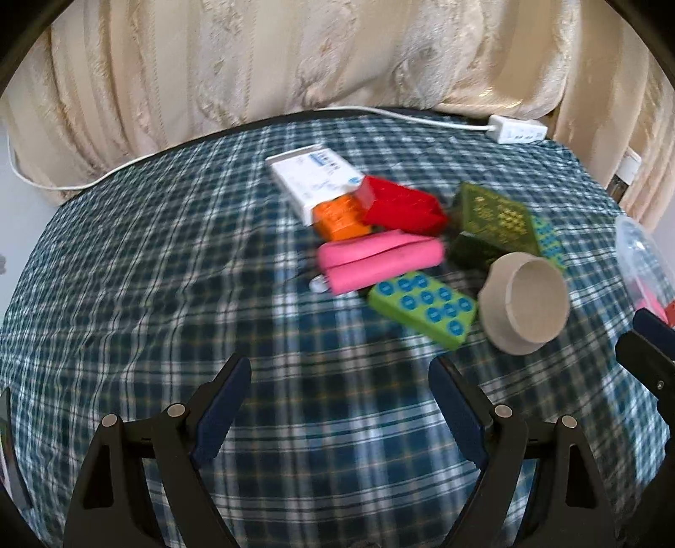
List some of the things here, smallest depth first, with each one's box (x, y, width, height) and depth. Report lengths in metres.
1. beige cup: [478, 253, 92, 102]; 0.120 m
2. green block: [367, 271, 110, 79]; 0.142 m
3. pink cylinder: [324, 238, 120, 57]; 0.142 m
4. dark green box: [449, 183, 91, 87]; 0.153 m
5. red block: [354, 176, 94, 60]; 0.157 m
6. green block: [532, 215, 35, 59]; 0.165 m
7. orange block: [313, 195, 58, 46]; 0.177 m
8. white box: [265, 144, 99, 82]; 0.209 m
9. white power strip: [486, 115, 62, 29]; 0.299 m

